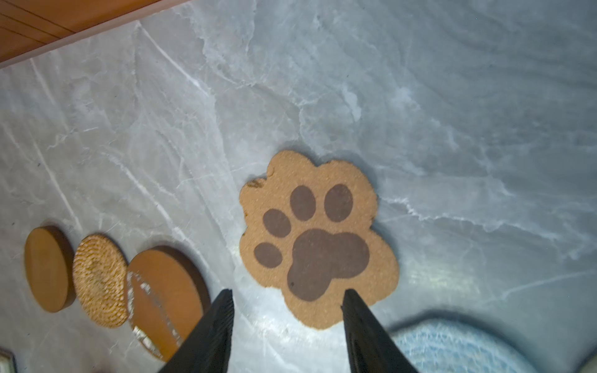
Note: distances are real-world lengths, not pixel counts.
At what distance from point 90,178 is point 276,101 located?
255 millimetres

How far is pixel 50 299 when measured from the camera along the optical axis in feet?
0.930

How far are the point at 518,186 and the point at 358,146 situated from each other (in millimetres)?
90

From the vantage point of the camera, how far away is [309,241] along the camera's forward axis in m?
0.157

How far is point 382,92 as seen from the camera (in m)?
0.138

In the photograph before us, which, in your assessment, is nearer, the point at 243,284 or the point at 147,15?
the point at 243,284

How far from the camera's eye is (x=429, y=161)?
132 millimetres

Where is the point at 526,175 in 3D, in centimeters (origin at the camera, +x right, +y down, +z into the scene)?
(13.0, -0.3, 11.6)

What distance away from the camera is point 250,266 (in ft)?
0.575

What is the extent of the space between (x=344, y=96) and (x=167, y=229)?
204 millimetres

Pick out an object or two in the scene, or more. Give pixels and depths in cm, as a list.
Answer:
- paw coaster [318, 239]: 15.4 cm

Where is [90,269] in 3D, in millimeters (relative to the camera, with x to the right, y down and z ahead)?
(-247, 102, 257)

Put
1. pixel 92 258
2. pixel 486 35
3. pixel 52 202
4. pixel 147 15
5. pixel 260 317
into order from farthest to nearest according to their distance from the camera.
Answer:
pixel 52 202
pixel 92 258
pixel 147 15
pixel 260 317
pixel 486 35

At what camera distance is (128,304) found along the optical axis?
0.225m

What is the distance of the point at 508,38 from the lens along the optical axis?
11.5cm

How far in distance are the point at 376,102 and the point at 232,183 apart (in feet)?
0.421

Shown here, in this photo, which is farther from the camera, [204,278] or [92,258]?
[92,258]

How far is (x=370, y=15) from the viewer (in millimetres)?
138
